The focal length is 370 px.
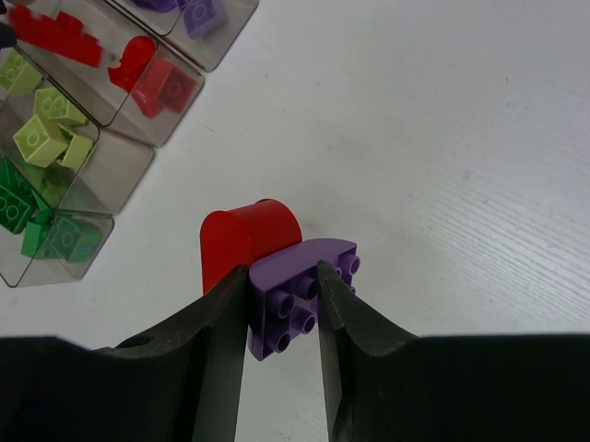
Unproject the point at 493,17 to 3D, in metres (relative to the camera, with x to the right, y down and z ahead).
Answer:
(0.131, -0.138, 0.240)

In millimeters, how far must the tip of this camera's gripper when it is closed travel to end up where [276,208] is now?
34

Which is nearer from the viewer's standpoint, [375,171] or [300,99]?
[375,171]

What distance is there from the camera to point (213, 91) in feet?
1.029

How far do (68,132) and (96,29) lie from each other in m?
0.118

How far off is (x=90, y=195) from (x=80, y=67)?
0.164m

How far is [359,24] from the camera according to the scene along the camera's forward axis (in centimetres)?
27.2

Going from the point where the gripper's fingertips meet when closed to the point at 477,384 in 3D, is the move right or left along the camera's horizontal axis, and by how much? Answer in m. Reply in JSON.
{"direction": "right", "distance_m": 0.021}

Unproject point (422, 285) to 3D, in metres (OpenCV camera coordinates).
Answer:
(0.085, 0.042, 0.244)

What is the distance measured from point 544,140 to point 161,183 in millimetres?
294

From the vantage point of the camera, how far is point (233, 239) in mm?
160

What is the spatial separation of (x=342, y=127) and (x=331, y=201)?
0.056m

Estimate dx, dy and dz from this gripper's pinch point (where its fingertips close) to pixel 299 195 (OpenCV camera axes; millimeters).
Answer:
(7, -41, 130)

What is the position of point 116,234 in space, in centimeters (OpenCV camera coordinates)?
(-16.9, 1.0, 34.0)

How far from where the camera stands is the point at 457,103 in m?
0.245

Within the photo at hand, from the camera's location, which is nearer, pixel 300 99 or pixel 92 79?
pixel 300 99

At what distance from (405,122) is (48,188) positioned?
0.309 metres

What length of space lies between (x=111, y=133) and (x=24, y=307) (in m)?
0.233

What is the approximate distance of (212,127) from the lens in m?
0.311

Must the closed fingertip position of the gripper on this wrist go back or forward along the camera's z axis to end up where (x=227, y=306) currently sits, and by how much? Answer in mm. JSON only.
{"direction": "back", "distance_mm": 50}

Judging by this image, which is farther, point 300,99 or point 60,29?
point 60,29

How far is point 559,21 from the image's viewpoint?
0.227 m

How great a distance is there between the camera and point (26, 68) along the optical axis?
36.5 centimetres

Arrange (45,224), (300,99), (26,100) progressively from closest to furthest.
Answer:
(300,99) < (45,224) < (26,100)

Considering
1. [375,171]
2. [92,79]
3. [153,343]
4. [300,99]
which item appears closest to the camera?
[153,343]

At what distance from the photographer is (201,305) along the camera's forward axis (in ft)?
0.323

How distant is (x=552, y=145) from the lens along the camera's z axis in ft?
0.734
